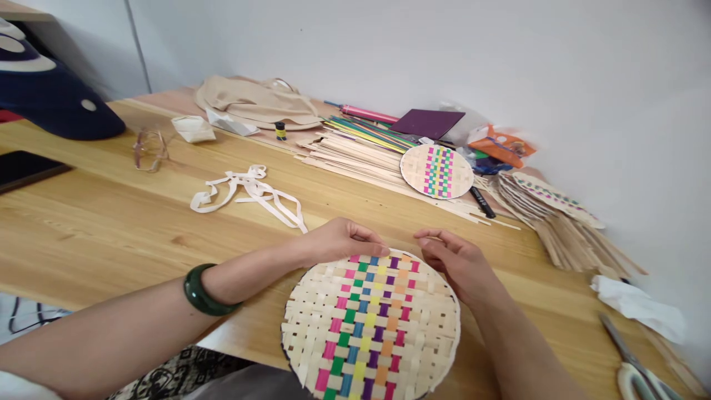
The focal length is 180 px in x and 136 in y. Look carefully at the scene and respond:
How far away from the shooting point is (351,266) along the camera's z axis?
0.713 feet

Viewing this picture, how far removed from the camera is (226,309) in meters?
0.167

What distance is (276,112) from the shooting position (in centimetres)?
47.5

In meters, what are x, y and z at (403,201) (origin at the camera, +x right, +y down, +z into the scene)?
(0.108, 0.002, 0.375)

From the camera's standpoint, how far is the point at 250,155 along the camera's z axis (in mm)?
368

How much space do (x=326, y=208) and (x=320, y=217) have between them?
2.7cm

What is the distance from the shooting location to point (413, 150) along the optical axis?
1.393ft

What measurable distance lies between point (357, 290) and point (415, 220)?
0.671ft

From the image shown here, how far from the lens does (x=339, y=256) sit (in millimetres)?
189

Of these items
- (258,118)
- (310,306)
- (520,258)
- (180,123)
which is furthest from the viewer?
(258,118)

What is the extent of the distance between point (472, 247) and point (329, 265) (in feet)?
0.592

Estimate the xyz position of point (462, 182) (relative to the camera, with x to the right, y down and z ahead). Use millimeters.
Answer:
(264, -59, 422)

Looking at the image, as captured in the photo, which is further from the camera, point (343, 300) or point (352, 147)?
point (352, 147)

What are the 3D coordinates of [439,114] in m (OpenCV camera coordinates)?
(0.245, -0.326, 0.501)

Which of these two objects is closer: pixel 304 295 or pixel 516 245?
pixel 304 295

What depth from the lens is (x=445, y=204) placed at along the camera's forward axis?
39.5cm

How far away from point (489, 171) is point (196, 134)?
735mm

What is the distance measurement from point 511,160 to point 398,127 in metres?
0.343

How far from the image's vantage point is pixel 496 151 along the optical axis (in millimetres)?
473

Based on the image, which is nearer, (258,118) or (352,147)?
(352,147)

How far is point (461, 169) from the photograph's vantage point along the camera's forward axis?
43.3 cm

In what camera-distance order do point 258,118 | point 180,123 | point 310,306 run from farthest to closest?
point 258,118, point 180,123, point 310,306

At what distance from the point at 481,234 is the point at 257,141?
561 millimetres
